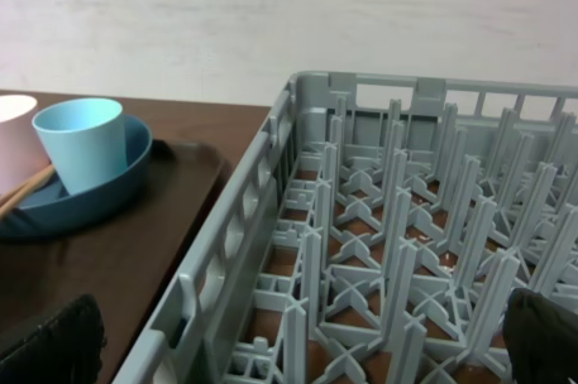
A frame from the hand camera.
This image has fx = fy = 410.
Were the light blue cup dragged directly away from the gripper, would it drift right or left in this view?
left
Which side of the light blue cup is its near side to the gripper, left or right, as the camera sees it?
right
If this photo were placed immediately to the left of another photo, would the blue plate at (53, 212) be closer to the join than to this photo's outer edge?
no
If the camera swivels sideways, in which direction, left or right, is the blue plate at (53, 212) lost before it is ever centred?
right
